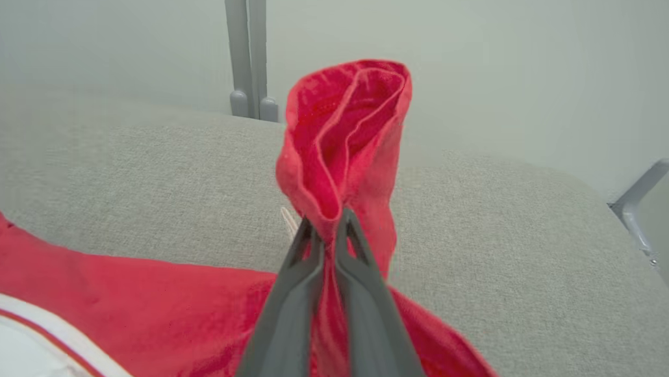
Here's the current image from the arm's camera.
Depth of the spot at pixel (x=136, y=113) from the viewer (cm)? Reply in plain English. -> The spot at pixel (x=136, y=113) sits 39.6 centimetres from the camera.
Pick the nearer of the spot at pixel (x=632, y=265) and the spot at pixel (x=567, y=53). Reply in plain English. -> Of the spot at pixel (x=632, y=265) and the spot at pixel (x=567, y=53), the camera is closer to the spot at pixel (x=632, y=265).
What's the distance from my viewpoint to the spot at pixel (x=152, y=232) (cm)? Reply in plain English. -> Along the camera's viewing axis, the spot at pixel (x=152, y=232) is 26.2 centimetres out.
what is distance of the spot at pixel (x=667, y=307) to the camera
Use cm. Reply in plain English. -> The distance from the camera to the spot at pixel (x=667, y=307) is 30.5 centimetres.
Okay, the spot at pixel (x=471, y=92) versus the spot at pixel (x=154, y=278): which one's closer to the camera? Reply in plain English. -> Of the spot at pixel (x=471, y=92) and the spot at pixel (x=154, y=278), the camera is closer to the spot at pixel (x=154, y=278).
